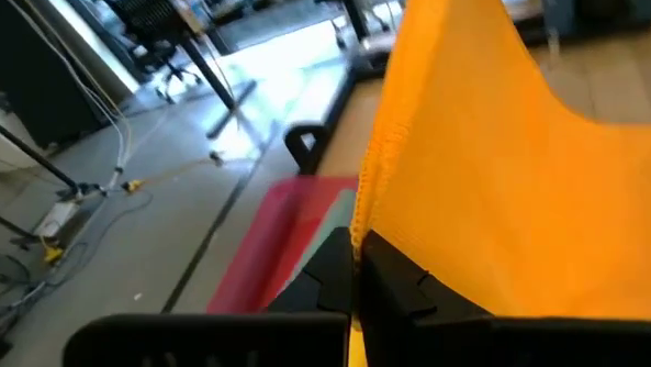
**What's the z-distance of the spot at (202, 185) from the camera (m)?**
The camera is 2.384 metres from the spot at (202, 185).

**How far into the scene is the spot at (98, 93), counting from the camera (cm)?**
I'd say 405.2 centimetres.

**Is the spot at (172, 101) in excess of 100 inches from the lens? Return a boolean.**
True

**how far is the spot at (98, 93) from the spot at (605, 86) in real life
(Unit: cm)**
Estimated: 478.0 centimetres.

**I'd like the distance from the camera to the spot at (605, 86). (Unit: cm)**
Estimated at 40.6 centimetres.

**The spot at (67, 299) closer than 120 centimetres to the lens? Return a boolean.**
False

